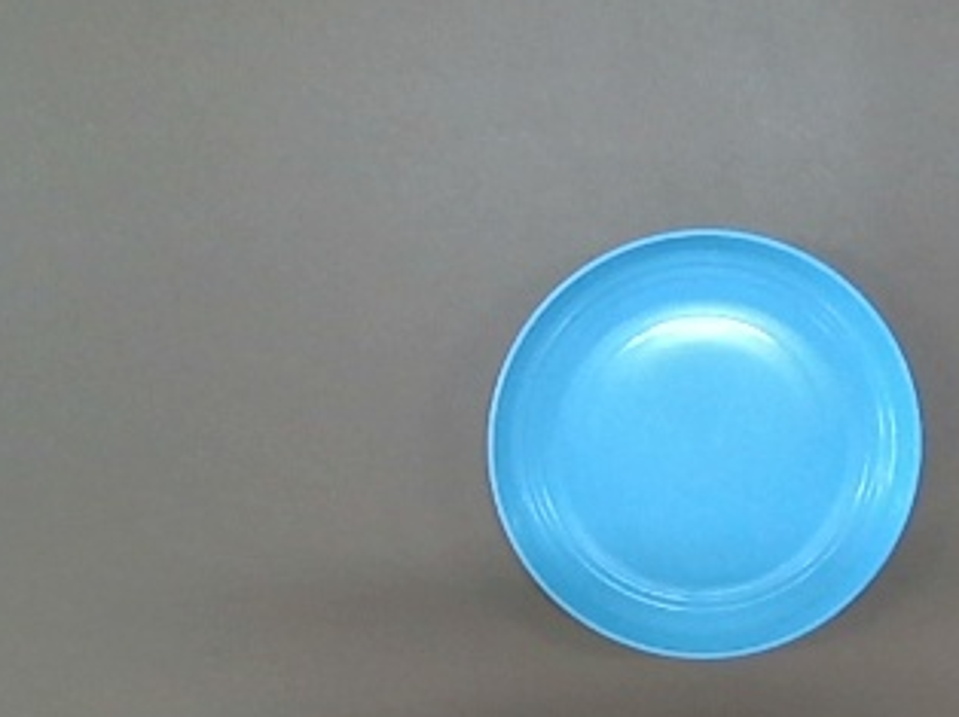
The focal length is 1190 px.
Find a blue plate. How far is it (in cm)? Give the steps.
Pixel: (703, 407)
Endpoints: (552, 597), (856, 293)
Size in pixels = sqrt((856 - 552)^2 + (597 - 293)^2) = 430 px
Physical size: about 19.6 cm
Distance from the camera = focal length * physical size / size in pixels = 1190 * 19.6 / 430 = 54.2 cm
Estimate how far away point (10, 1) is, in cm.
53.3
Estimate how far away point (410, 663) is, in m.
0.583
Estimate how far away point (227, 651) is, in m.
0.583
